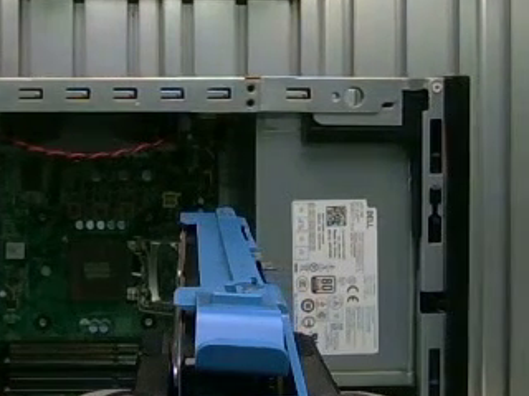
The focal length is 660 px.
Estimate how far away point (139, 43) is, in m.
0.481
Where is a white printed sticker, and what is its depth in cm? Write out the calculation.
Location: (338, 268)
Edges: (335, 202), (335, 353)
Size in pixels = 353 - 202 = 151 px
Physical size: about 7.6 cm
Depth = focal length * physical size / size in pixels = 660 * 7.6 / 151 = 33.2 cm
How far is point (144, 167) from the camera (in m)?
0.461
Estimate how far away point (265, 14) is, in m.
0.485
